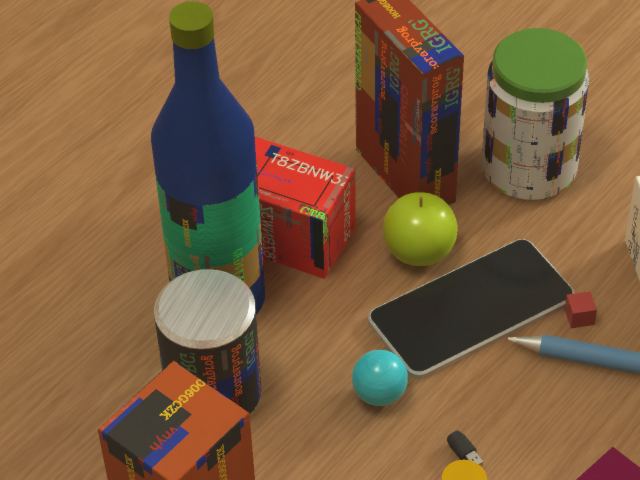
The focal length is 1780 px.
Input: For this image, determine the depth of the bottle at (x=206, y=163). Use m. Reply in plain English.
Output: The depth is 1.27m.
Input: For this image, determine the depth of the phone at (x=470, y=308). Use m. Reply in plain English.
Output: The depth is 1.41m.
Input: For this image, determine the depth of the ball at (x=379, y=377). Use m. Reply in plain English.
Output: The depth is 1.33m.
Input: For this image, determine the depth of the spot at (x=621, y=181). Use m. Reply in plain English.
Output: The depth is 1.51m.
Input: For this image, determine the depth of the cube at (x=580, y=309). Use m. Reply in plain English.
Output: The depth is 1.40m.
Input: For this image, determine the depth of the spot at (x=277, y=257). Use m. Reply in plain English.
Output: The depth is 1.45m.
